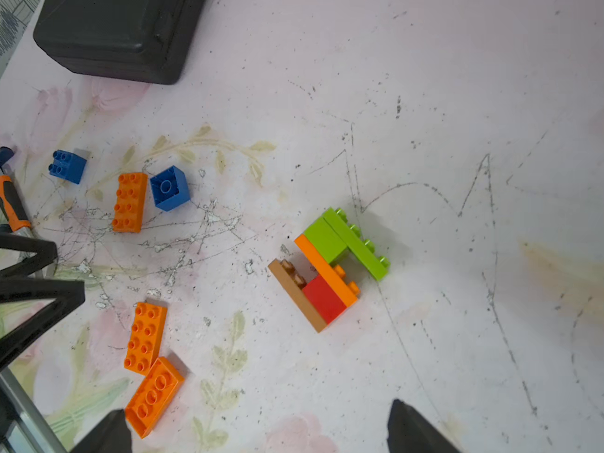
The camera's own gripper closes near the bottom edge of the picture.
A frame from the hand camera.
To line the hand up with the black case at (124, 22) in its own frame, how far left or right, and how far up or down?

Move the gripper 13.8 centimeters to the left and 13.7 centimeters up.

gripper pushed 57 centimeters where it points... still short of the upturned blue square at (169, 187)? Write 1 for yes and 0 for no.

0

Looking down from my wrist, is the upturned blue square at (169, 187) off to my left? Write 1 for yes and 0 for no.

1

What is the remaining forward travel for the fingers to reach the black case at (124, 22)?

The black case at (124, 22): 31.6 centimeters.

